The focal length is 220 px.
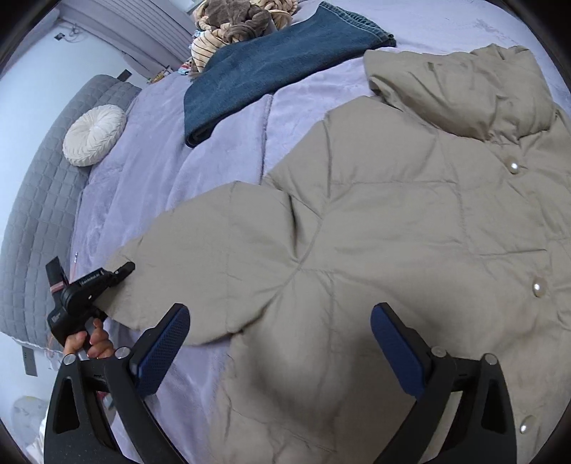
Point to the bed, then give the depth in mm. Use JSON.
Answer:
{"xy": [221, 135], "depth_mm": 302}

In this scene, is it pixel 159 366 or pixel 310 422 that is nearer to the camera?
pixel 159 366

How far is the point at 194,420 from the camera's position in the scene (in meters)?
0.184

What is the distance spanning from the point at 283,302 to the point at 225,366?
0.092 meters

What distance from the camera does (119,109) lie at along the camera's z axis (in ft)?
2.337

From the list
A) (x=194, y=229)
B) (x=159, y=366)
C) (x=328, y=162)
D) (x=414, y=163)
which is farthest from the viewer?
(x=194, y=229)

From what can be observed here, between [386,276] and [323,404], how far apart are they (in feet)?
0.325

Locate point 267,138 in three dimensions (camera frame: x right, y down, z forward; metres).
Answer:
(-0.017, -0.138, 0.268)

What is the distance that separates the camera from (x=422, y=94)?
123 millimetres

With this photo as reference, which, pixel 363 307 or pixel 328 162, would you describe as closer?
pixel 363 307

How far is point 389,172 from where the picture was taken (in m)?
0.150

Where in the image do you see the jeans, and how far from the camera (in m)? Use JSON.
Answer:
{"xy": [271, 60], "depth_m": 0.299}

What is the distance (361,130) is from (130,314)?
33.1cm

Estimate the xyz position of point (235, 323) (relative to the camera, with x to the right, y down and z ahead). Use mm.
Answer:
(-37, 66, 169)

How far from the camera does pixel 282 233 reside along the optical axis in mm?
176

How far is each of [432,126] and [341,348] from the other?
19.4 centimetres

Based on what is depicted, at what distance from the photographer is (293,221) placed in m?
0.181

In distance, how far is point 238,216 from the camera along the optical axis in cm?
20.3

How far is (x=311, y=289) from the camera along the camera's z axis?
0.153 m

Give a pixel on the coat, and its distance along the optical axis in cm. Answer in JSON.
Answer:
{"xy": [392, 250], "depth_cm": 13.6}
